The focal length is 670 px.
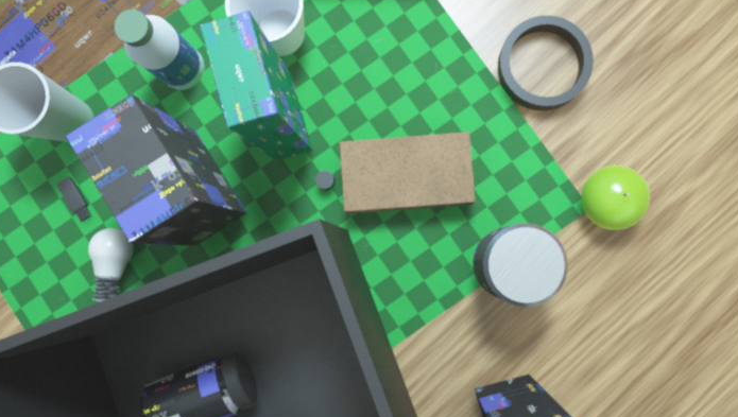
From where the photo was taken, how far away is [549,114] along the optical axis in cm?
69.8

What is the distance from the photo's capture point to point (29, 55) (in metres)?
1.545

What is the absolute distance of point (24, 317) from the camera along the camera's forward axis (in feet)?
2.353

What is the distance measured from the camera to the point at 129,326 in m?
0.706

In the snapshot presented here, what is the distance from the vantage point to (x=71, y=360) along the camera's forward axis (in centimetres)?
65.2

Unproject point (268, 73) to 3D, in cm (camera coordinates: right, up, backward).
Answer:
(-8.0, 10.8, -53.3)

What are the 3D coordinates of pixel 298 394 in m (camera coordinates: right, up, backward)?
(-0.072, -0.193, -0.691)

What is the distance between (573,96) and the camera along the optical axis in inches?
26.50

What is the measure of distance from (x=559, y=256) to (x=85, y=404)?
0.468 m

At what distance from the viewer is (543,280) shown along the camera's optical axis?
57.8cm

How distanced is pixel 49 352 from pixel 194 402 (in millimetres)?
140

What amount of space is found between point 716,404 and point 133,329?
60.7cm

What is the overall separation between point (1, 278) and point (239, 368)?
287 mm

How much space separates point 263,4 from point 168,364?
1.280ft

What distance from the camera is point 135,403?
27.58 inches

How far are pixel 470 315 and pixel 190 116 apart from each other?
36.7cm

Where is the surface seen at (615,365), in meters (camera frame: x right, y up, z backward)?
(0.253, -0.161, -0.676)

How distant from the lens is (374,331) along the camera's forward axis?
0.572 metres
